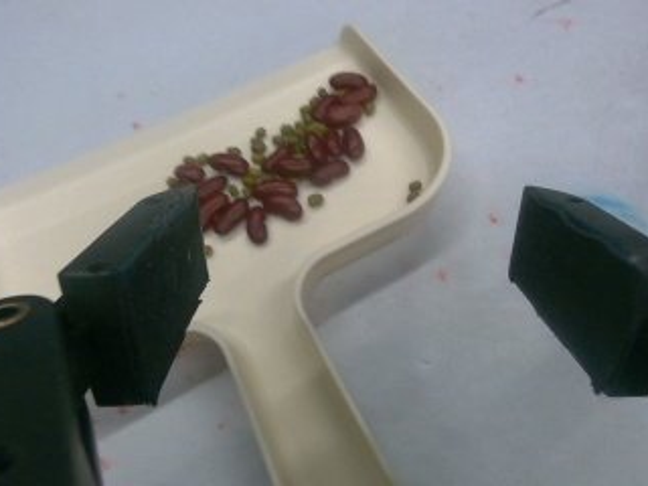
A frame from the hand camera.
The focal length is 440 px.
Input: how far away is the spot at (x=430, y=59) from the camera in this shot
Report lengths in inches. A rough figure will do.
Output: 8 in
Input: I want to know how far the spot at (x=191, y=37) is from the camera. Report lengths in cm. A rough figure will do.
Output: 22 cm
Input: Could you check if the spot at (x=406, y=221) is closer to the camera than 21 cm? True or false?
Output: true
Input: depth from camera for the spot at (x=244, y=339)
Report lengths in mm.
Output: 145 mm
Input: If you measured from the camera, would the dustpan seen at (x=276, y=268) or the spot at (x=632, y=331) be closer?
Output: the spot at (x=632, y=331)
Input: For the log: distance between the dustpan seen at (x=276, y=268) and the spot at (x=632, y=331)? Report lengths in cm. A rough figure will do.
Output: 11 cm
